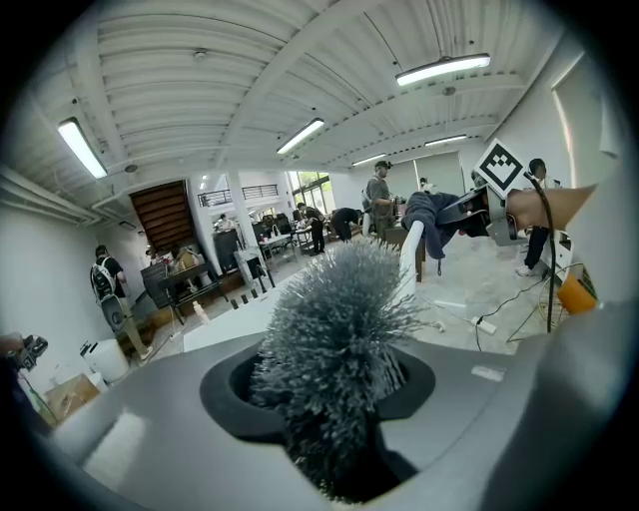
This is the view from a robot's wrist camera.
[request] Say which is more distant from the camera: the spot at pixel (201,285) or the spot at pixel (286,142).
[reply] the spot at pixel (201,285)
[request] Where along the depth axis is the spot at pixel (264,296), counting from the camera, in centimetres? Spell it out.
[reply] one hundred thirty centimetres
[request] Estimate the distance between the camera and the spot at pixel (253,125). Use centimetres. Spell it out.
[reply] one hundred ninety-nine centimetres
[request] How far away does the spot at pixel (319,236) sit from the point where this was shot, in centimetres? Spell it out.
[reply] four hundred thirty-two centimetres
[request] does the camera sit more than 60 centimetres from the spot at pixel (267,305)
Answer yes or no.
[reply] yes
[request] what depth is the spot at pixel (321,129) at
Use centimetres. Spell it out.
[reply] two hundred eighty-two centimetres
